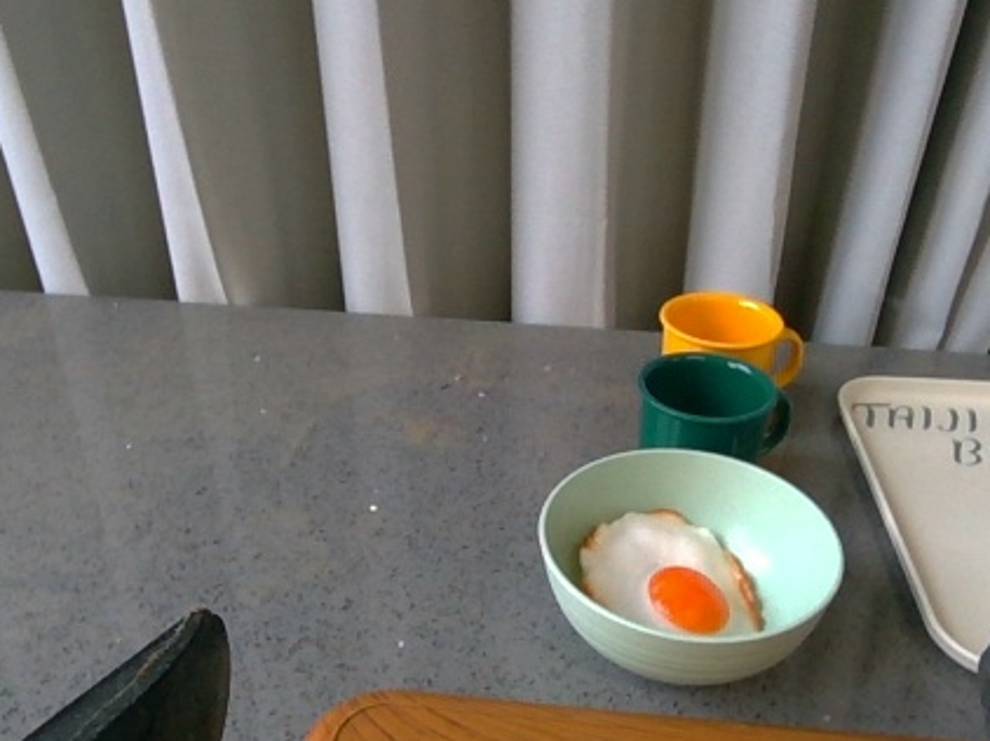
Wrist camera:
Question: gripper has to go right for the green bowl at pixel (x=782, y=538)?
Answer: yes

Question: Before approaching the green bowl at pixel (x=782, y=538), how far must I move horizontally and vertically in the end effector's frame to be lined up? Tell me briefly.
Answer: Move 4.6 inches right and 7.2 inches down.

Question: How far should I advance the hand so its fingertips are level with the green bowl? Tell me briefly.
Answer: 10.8 inches or so.

